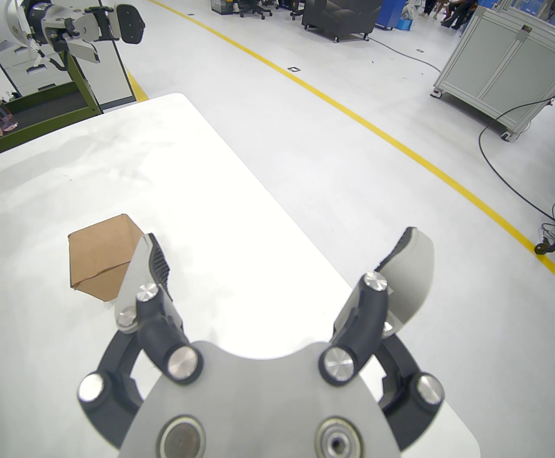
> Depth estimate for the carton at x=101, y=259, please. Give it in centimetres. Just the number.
25.5
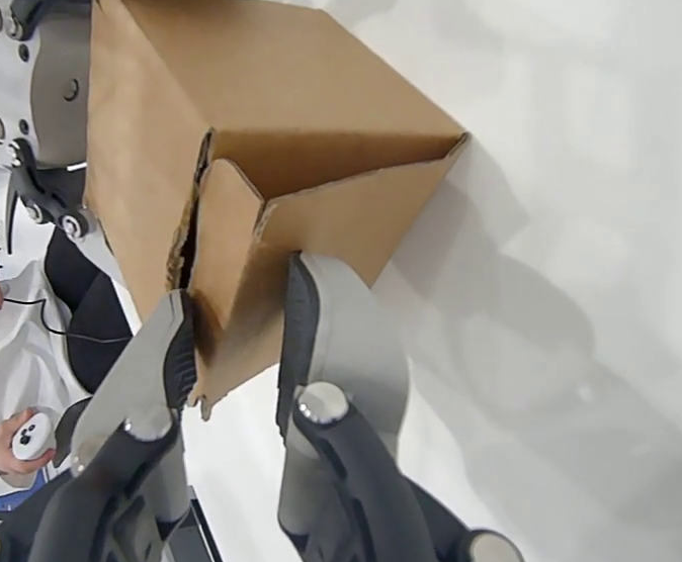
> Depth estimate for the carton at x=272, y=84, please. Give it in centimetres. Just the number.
11.7
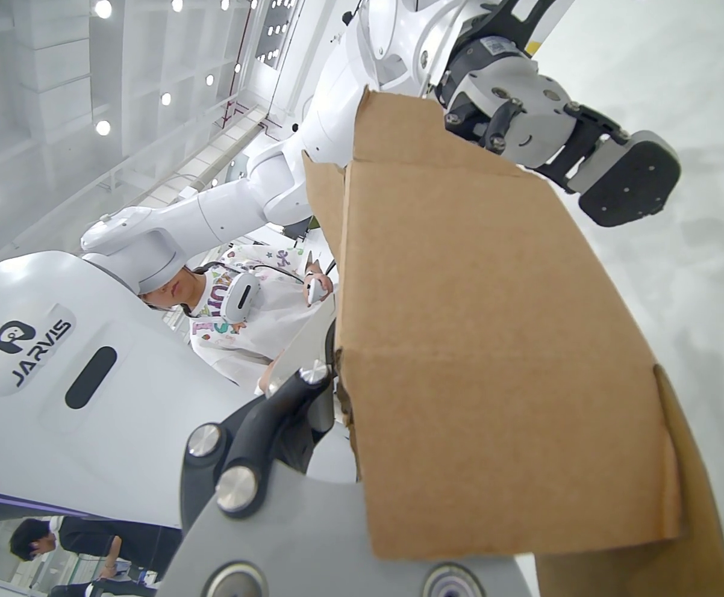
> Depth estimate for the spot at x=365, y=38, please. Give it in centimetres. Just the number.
25.0
